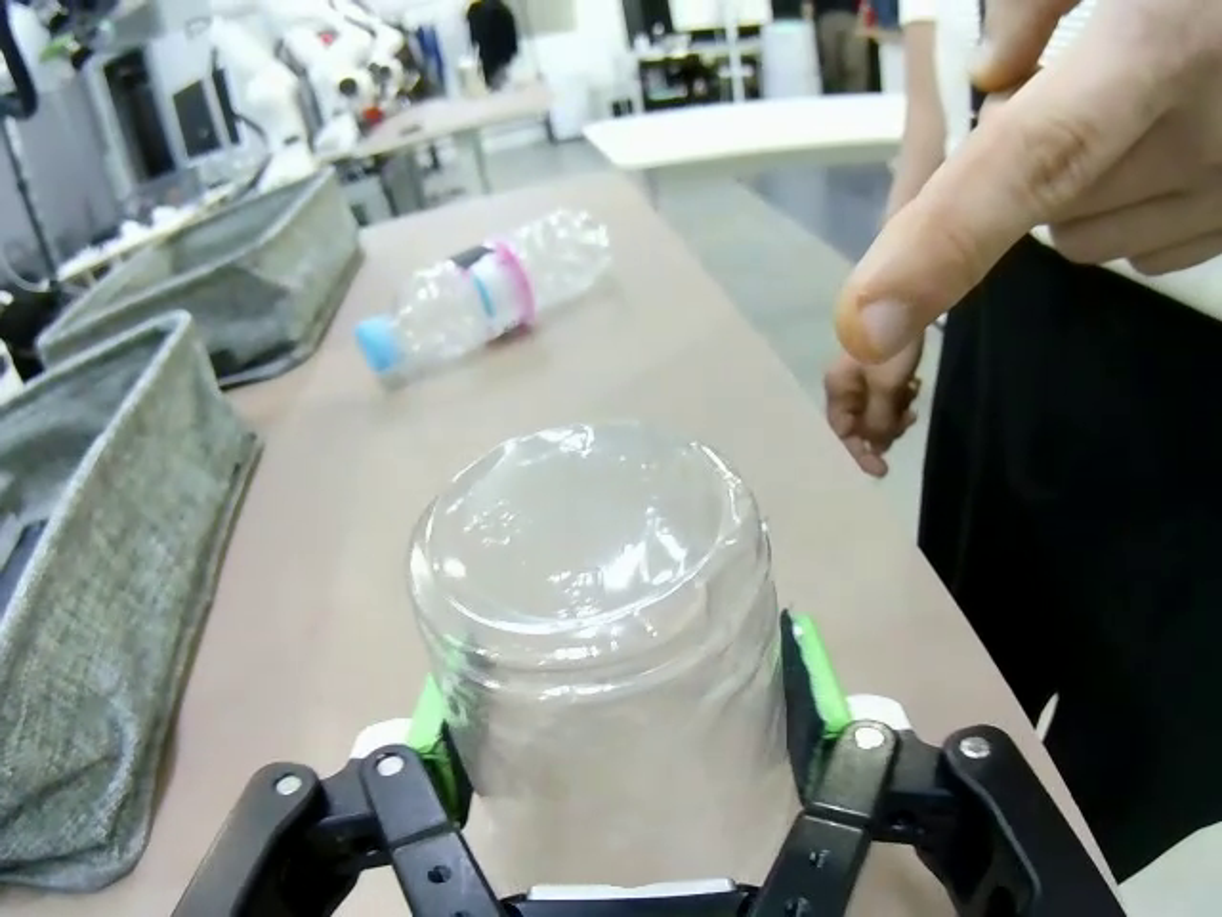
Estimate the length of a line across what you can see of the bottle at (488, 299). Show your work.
Physical size ~ 5.4 cm
Endpoints: (466, 252), (504, 333)
Apparent size = sqrt((504 - 466)**2 + (333 - 252)**2) = 89 px
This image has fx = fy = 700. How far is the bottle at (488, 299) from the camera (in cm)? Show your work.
Depth = focal length * physical size / apparent size = 700 * 5.4 / 89 = 42.5 cm
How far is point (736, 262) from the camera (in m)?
2.761
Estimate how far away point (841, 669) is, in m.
0.195
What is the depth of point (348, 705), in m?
0.214
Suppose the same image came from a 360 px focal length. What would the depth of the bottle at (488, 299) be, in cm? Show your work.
Depth = focal length * physical size / apparent size = 360 * 5.4 / 89 = 21.8 cm
